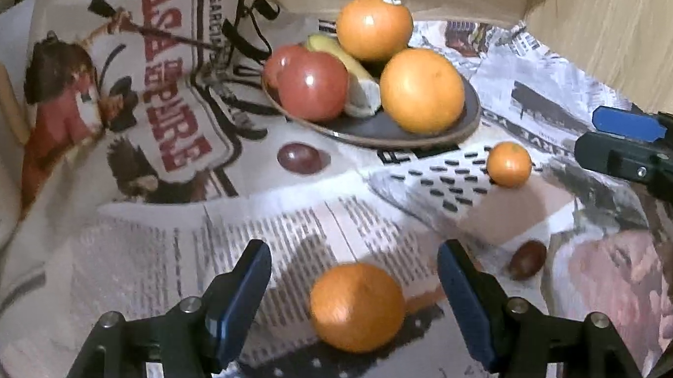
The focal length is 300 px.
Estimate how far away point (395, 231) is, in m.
0.164
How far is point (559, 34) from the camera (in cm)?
38.8
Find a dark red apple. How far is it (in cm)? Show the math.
Pixel: (312, 85)
Edge pixels: (278, 81), (347, 90)
Apparent span = √((347 - 278)² + (90 - 81)²) = 70 px
Physical span ≈ 4.5 cm
Depth = focal length × physical span / apparent span = 300 × 4.5 / 70 = 19.3 cm
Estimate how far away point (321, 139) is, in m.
0.220
